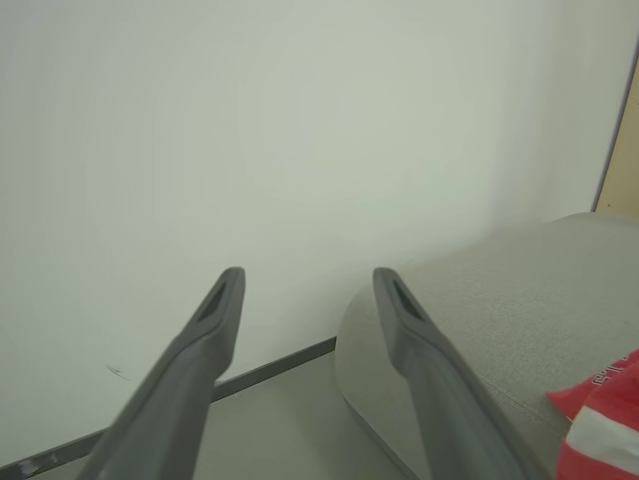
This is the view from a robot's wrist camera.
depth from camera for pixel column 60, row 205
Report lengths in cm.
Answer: 53.2
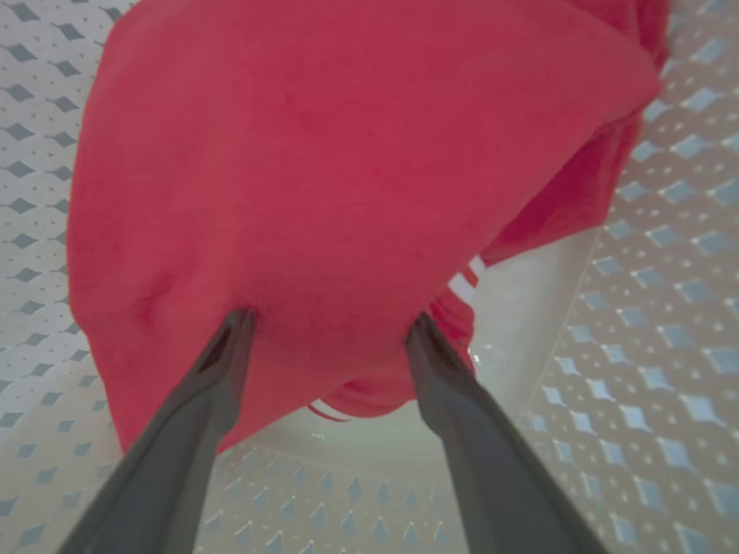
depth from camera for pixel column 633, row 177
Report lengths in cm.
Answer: 12.7
